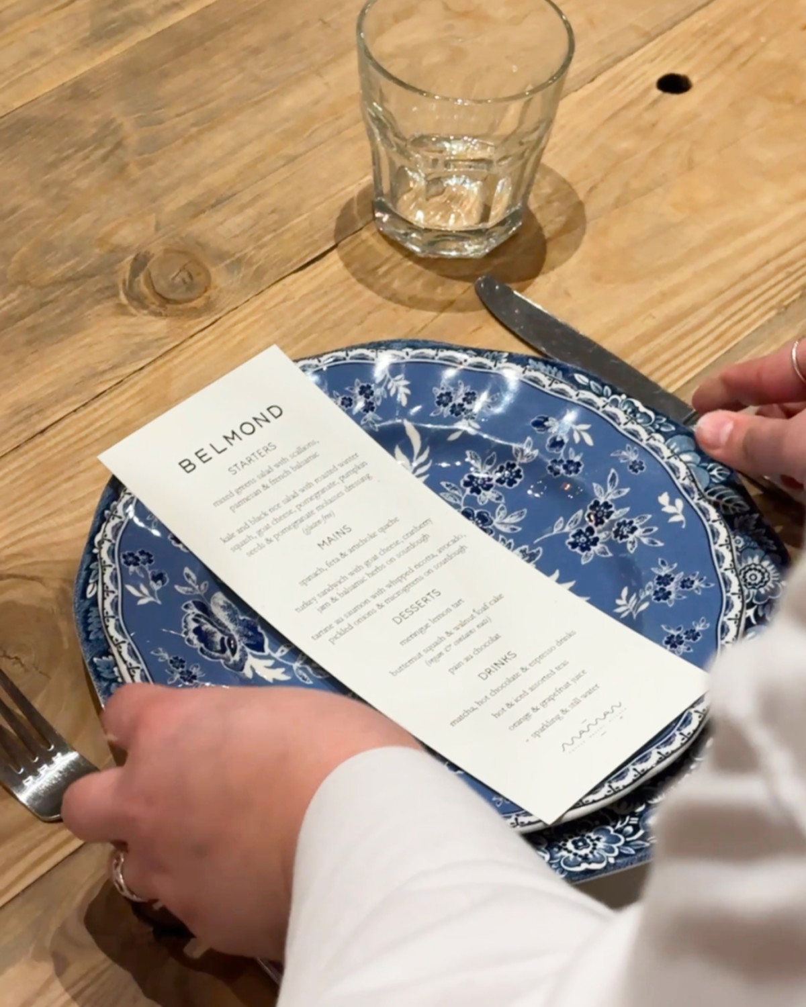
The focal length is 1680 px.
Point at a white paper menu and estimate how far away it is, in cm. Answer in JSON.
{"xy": [403, 588], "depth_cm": 62.6}
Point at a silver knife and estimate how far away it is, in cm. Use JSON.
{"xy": [576, 348], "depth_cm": 69.6}
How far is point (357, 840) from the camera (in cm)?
49.3
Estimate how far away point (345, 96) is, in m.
0.782
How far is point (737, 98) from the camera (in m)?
0.798
